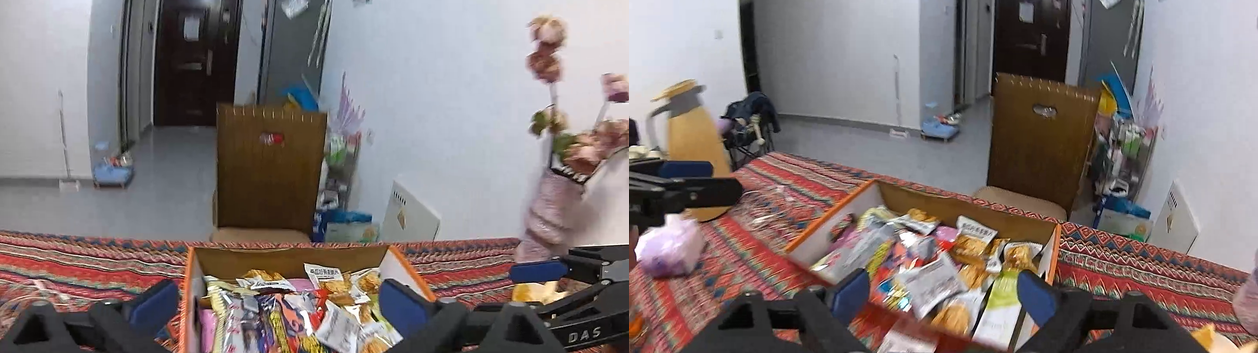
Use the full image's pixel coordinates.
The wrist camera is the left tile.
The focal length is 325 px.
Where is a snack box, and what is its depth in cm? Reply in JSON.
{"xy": [195, 273], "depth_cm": 42.7}
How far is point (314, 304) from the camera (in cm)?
41.5
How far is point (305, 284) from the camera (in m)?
0.49
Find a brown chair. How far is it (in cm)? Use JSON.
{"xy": [269, 173], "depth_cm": 115.7}
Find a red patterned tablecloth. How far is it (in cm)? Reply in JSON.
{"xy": [64, 260], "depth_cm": 48.1}
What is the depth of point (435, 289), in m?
0.53
